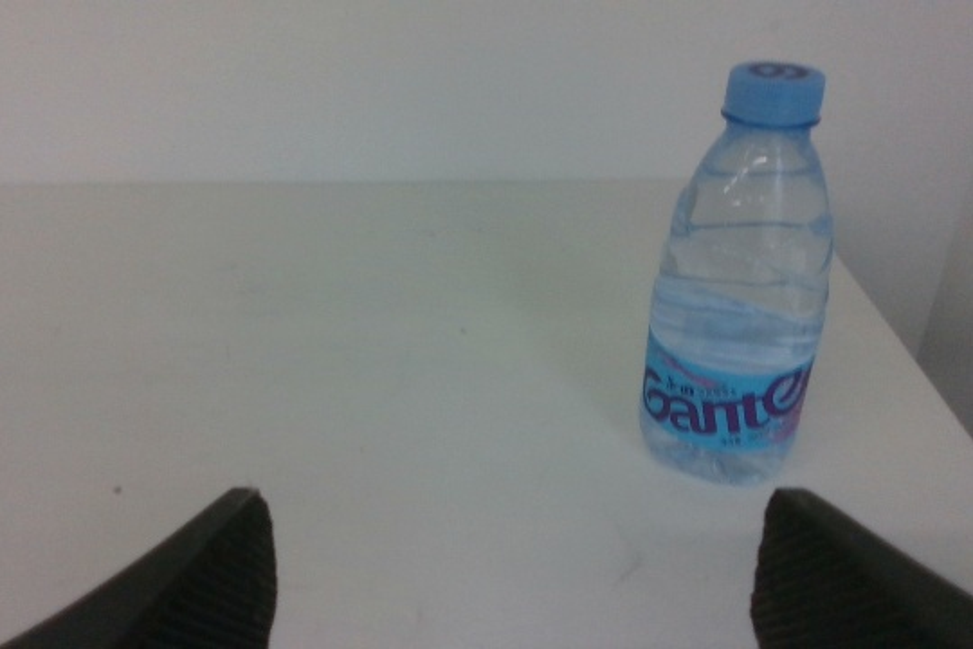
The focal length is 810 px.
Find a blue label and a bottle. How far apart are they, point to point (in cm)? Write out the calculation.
Blue label: pixel (725, 411), depth ≈ 31.6 cm
Bottle: pixel (741, 282), depth ≈ 29.3 cm
Difference across the image ≈ 4.9 cm
Depth difference = 31.6 − 29.3 = 2.3 cm
Distance = √(difference across the image² + depth difference²) = √(4.9² + 2.3²) = 5.4 cm
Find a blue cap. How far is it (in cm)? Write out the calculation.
Location: (773, 98)
Edge pixels: (727, 88), (820, 100)
Size in the image = √((820 − 727)² + (100 − 88)²) = 94 px
Physical size ≈ 2.9 cm
Depth = focal length × physical size ÷ size in the image = 810 × 2.9 ÷ 94 = 25.0 cm
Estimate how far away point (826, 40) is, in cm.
58.5
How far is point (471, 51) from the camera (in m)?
0.592
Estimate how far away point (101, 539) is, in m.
0.322
